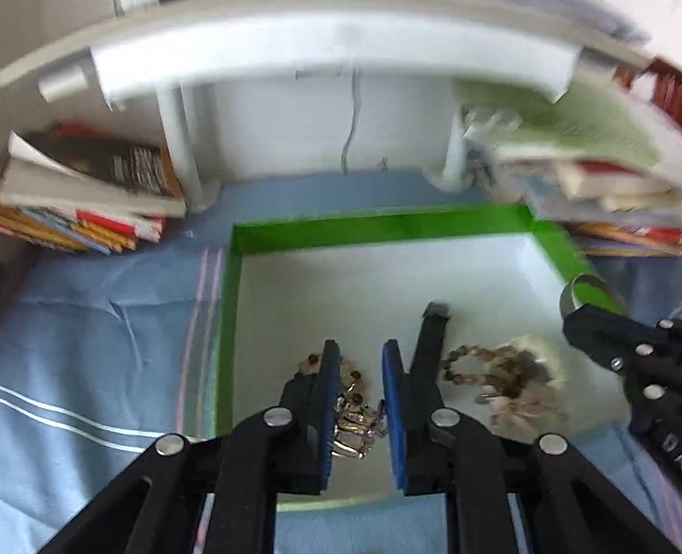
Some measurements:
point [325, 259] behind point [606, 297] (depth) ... 82 millimetres
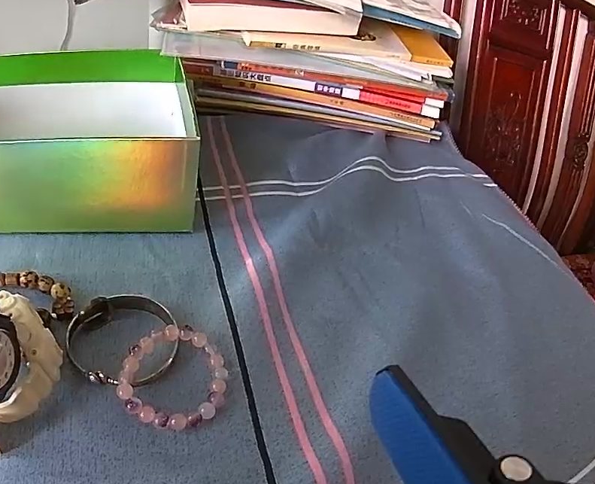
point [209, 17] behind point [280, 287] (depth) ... 95 millimetres
